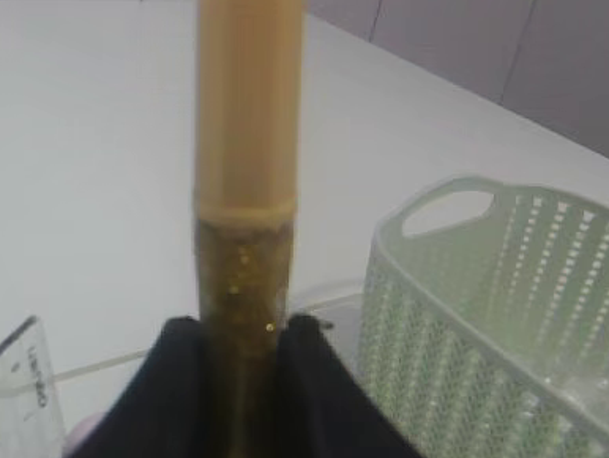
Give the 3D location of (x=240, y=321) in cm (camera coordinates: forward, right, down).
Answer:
(10.2, -0.8, 1.2)

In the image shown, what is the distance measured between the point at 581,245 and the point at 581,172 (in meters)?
0.306

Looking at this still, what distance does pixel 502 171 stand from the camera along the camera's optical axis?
660 mm

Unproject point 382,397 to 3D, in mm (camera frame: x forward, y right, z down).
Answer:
(336, 32, 70)

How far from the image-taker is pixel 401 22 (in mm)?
1203

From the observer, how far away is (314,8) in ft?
3.555

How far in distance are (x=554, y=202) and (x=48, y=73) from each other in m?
0.437

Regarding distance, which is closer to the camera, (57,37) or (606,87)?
(57,37)

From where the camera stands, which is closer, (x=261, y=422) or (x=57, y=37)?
(x=261, y=422)

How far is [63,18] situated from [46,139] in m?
0.307

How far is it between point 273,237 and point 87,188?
0.414 m

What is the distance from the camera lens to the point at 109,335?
37.1cm

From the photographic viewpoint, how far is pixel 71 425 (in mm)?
316

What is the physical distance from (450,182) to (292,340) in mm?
269

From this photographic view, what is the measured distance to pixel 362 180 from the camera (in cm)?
58.5

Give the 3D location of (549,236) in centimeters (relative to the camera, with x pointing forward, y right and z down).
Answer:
(41.1, 12.3, 0.3)

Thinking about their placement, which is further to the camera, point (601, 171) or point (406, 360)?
point (601, 171)

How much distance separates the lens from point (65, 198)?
47.2cm

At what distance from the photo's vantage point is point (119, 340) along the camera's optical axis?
1.210 ft

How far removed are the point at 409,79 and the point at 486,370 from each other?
1.939ft

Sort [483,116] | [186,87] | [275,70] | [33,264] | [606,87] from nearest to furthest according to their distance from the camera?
[275,70] < [33,264] < [186,87] < [483,116] < [606,87]

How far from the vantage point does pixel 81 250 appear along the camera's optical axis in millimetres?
426

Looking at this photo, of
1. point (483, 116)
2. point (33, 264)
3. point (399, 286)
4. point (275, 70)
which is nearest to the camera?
point (275, 70)
